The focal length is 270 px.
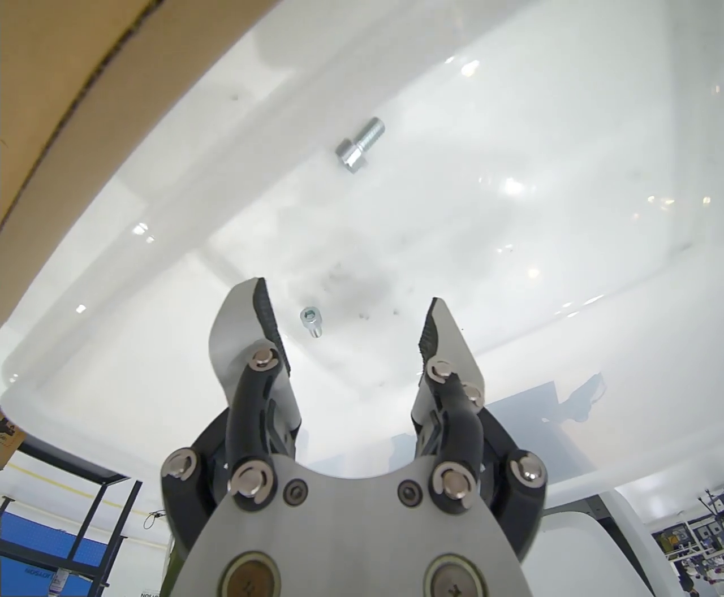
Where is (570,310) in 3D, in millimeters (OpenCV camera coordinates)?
(148, 3, 178)

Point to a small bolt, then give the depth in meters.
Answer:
(312,320), 0.173 meters

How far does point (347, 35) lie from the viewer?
0.09 m

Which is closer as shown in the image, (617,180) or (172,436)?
(617,180)

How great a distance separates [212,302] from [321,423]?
0.15 m

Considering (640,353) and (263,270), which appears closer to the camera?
(263,270)

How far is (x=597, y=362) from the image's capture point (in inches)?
8.40

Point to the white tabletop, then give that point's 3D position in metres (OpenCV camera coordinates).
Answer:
[509, 141], at (0.071, -0.074, 0.118)

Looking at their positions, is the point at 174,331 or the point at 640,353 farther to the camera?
the point at 640,353

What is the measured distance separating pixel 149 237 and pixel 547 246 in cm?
21.7

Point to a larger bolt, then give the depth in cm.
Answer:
[360, 145], 11.7 cm

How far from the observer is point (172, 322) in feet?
0.57

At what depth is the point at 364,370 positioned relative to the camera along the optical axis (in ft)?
0.68

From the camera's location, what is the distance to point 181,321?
0.17 meters

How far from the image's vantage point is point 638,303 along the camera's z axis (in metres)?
0.18

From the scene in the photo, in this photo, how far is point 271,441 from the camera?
0.07m

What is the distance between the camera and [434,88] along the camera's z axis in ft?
0.35

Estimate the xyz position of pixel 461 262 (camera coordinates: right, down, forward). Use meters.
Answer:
(0.062, -0.025, 0.154)

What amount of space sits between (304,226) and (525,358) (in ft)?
0.62

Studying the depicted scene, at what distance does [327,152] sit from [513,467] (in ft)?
0.44
